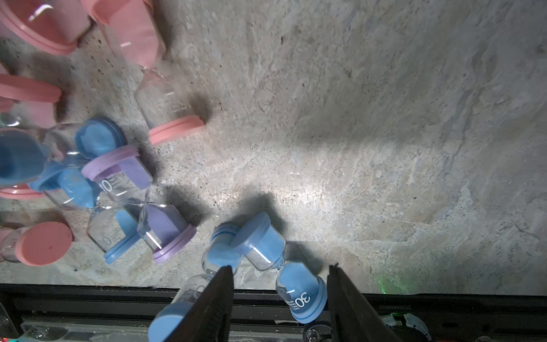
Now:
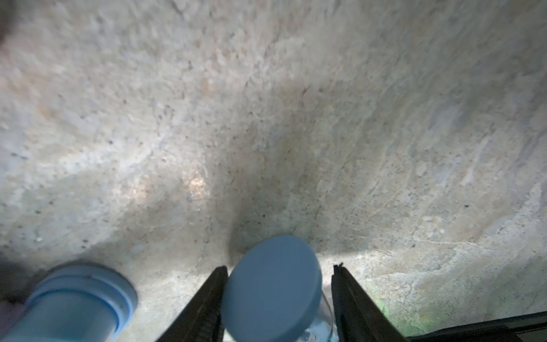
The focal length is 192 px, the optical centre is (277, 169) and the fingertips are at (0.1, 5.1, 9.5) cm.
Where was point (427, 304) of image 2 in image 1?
[403, 269]
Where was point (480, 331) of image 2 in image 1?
[455, 300]
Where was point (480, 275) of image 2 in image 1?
[440, 250]
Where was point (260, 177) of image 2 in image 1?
[292, 175]
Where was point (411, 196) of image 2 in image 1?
[375, 189]
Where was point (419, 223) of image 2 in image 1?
[384, 206]
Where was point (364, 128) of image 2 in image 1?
[342, 153]
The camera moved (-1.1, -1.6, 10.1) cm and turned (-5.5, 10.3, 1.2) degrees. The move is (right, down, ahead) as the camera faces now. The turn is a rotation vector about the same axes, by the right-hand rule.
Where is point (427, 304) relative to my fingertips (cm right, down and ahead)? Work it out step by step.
Same point in image 1: (403, 269)
Lens distortion: small
With the camera's turn undone = (403, 269) rotated by (5.5, -10.3, -1.2) degrees = (356, 237)
Shift in x = 356 − 427 = -71 px
Pixels from centre = 356 − 277 = 79 px
Depth = (focal length × move right − pixels from centre × move ahead) / shift = (192 × (-1.1) − 79 × 10.1) / (-71) = (-211.2 − 797.9) / (-71) = -1009.1 / (-71) = 14.2 cm
Right of the camera ≈ 11.1 cm
Down from the camera ≈ 9.4 cm
From the fingertips = (right, down, depth) − fingertips = (11.1, 9.4, 14.2) − (0.1, 5.1, 9.5) = (11.0, 4.3, 4.7) cm
Between the fingers? no
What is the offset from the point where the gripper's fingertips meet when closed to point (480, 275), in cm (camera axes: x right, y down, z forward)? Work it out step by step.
Same point in image 1: (440, 250)
Lens distortion: small
With the camera's turn undone = (440, 250) rotated by (5.5, -10.3, -1.2) degrees = (385, 218)
Shift in x = 385 − 480 = -95 px
Pixels from centre = 385 − 277 = 108 px
Depth = (focal length × move right − pixels from centre × move ahead) / shift = (192 × (-1.1) − 108 × 10.1) / (-95) = (-211.2 − 1090.8) / (-95) = -1302 / (-95) = 13.7 cm
Right of the camera ≈ 14.5 cm
Down from the camera ≈ 7.1 cm
From the fingertips = (right, down, depth) − fingertips = (14.5, 7.1, 13.7) − (0.1, 5.1, 9.5) = (14.4, 2.0, 4.2) cm
Between the fingers? no
